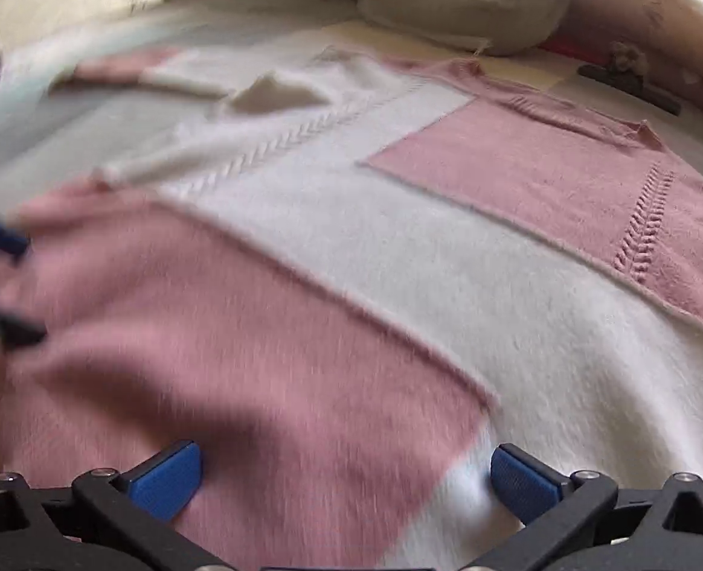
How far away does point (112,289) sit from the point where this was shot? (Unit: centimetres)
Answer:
Approximately 18.6 cm
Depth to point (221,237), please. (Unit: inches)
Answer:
Approximately 8.3 in
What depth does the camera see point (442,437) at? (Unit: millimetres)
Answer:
Approximately 140 mm
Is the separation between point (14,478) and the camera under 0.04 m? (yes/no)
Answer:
No
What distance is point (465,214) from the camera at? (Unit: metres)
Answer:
Approximately 0.231 m
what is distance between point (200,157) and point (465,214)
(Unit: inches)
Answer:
Approximately 6.9 in
